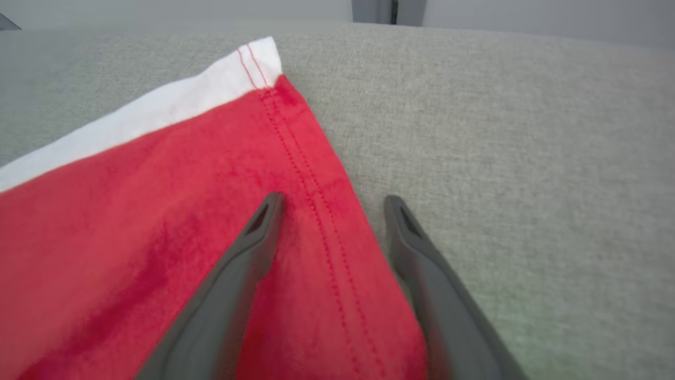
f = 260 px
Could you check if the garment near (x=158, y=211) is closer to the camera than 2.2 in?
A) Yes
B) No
B
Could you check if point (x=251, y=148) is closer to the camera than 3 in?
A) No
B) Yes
A
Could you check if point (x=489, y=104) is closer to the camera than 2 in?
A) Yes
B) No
B
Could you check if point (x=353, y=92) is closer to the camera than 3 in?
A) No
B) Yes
A
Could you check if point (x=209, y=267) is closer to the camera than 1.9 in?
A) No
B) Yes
A
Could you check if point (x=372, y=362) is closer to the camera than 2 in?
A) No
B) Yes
A
